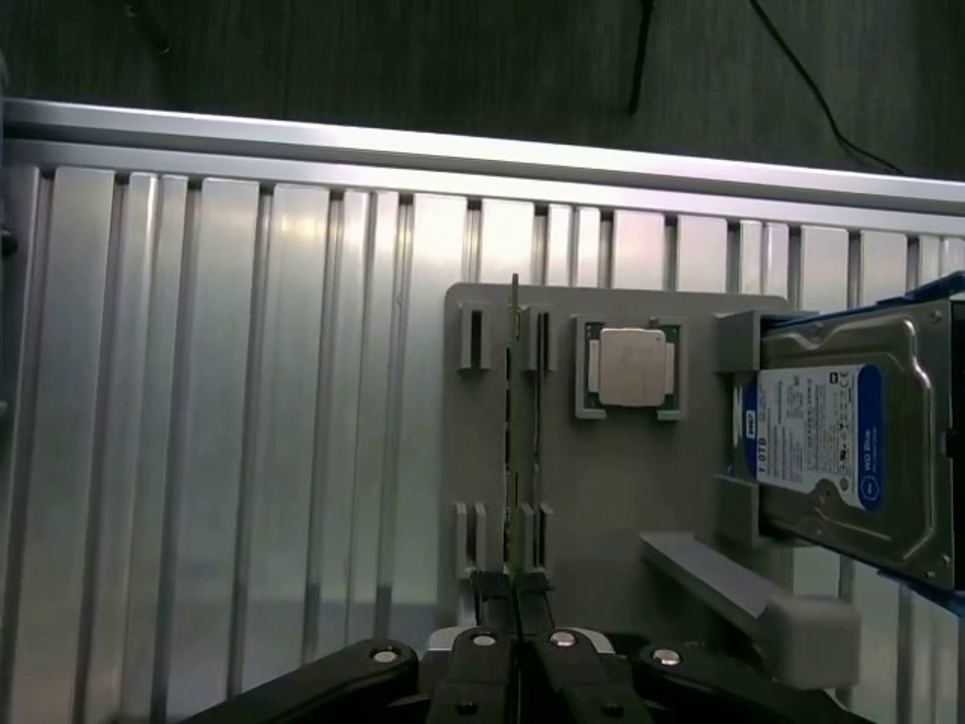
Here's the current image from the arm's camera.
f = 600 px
Operator: Of the two ends of the x-interval covering the hard drive and the square silver chip located at [631, 368], which, right or left, is set by the hard drive?
Robot: right
Operator: If I put my fingers on the left side of the hard drive, from the camera's view, are they between the hard drive and the square silver chip located at [631, 368]?
Robot: yes
